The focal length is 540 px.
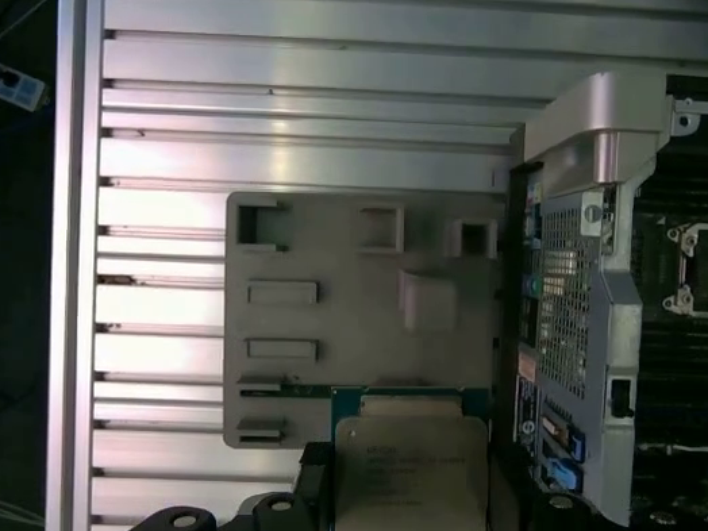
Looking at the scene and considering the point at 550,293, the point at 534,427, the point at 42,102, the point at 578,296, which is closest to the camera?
the point at 578,296

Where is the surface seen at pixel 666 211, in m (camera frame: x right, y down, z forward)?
(0.250, -0.043, 0.413)

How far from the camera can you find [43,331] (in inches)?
49.89

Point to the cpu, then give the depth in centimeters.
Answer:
[410,487], 14.9 centimeters

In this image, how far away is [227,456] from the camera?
0.447 m

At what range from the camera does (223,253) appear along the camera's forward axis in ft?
1.444

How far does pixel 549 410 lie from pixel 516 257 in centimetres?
11.8

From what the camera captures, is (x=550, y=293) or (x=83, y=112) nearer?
(x=550, y=293)

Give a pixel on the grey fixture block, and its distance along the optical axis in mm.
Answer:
(351, 319), 433 mm

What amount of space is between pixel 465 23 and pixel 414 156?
117 mm

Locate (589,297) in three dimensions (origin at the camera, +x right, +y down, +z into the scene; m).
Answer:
(0.132, 0.018, 0.295)

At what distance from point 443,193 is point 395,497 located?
32.0 cm

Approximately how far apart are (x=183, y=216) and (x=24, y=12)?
1154 mm

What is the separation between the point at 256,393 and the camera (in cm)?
41.5

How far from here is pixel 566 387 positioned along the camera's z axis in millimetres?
323

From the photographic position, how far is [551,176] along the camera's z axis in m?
0.366

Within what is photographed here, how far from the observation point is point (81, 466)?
44.7cm

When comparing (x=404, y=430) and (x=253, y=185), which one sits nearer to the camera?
(x=404, y=430)

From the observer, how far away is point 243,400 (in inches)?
17.16
